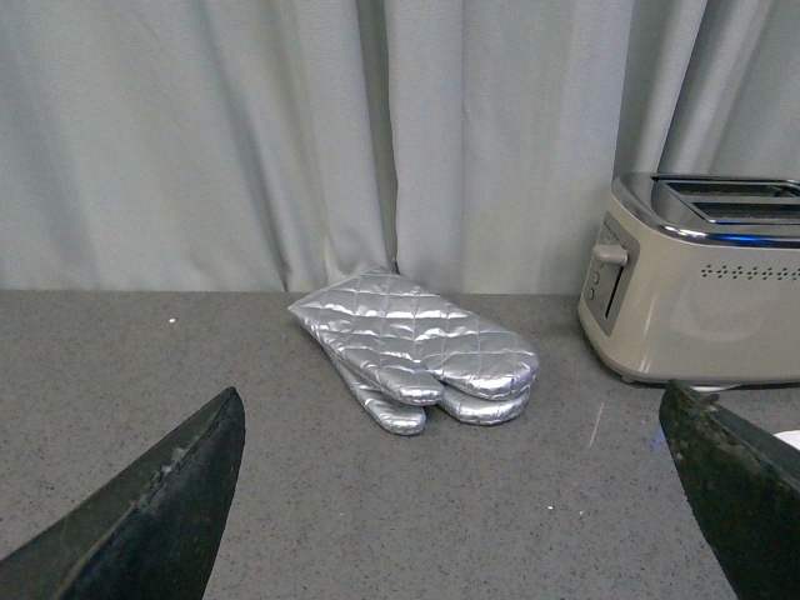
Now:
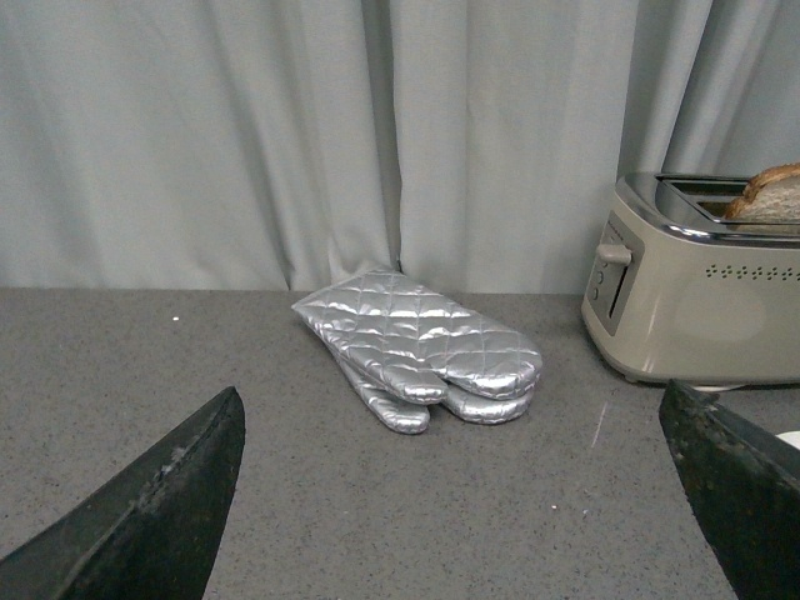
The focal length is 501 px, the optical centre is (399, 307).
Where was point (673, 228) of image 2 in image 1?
[668, 228]
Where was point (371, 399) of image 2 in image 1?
[368, 400]
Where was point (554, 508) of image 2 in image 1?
[550, 508]
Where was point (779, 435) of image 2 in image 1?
[777, 435]
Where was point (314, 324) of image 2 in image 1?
[310, 325]
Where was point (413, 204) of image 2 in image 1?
[409, 205]
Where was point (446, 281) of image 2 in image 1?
[443, 282]
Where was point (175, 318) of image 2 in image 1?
[171, 319]
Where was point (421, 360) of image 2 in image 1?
[418, 361]
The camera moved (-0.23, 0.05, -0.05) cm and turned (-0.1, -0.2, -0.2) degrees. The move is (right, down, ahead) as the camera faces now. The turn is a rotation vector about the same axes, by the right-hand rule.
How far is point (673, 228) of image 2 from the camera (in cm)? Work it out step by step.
Match in image 1: (668, 228)
Lens distortion: small
With the camera's turn undone = (668, 228) rotated by (0.1, 0.2, 0.2) degrees = (671, 228)
Shift in x = 671 - 673 = -2 px, too small to triangulate
Depth ~ 43.1 cm
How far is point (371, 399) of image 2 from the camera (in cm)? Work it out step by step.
Match in image 1: (368, 400)
Lens distortion: small
With the camera's turn undone = (368, 400) rotated by (0.1, 0.2, 0.2) degrees = (369, 399)
Shift in x = 369 - 371 = -2 px, too small to triangulate
Depth ~ 48.3 cm
